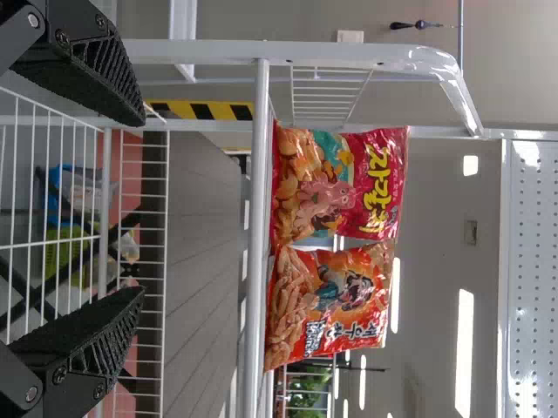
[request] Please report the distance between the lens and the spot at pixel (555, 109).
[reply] 1.46 meters.
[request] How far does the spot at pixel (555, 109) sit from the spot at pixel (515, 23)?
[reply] 0.42 meters.
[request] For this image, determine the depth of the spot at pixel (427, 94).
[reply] 1.50 meters.
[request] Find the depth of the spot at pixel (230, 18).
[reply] 1.57 meters.
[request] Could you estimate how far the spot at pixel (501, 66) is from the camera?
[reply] 1.48 meters.
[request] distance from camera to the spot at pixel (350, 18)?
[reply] 1.53 meters.
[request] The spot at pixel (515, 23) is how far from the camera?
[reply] 1.49 meters.
